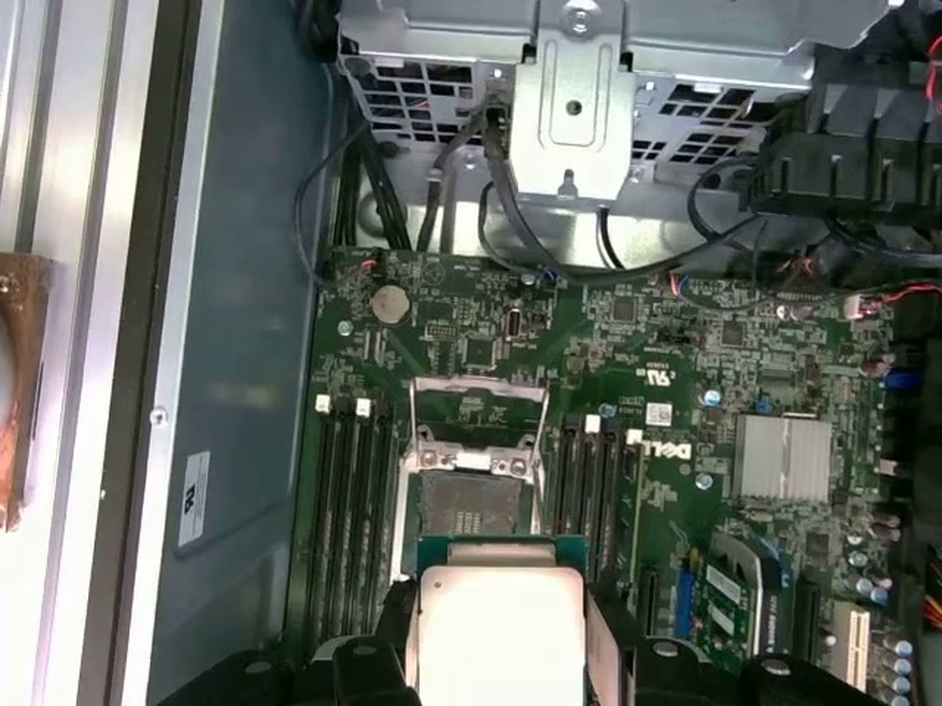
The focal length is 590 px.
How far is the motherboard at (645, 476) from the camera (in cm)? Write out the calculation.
Real size ≈ 30.2 cm
Edge pixels: (302, 451), (878, 493)
Size in the image = √((878 - 302)² + (493 - 451)²) = 578 px
Distance from the camera = focal length × real size / size in the image = 590 × 30.2 / 578 = 30.8 cm
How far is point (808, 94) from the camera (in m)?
0.236
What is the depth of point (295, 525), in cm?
30.8
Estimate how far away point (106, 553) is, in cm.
15.7
